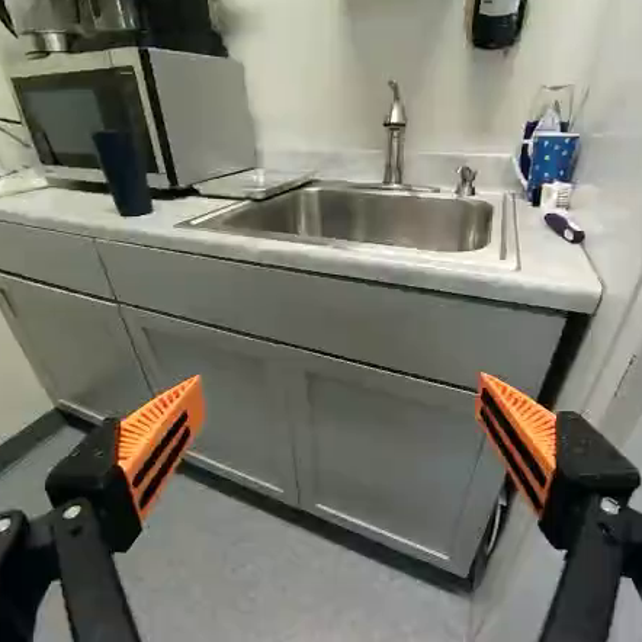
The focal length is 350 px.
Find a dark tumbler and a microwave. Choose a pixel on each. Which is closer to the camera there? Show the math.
Dark tumbler: pixel (125, 176), depth ≈ 68.5 cm
Microwave: pixel (180, 105), depth ≈ 82.4 cm
Comparison: 68.5 < 82.4
Closer to the camera: dark tumbler
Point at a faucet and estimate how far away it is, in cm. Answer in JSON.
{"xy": [397, 119], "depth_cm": 85.7}
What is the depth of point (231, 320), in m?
0.675
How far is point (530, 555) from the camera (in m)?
0.472
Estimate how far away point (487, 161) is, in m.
0.873
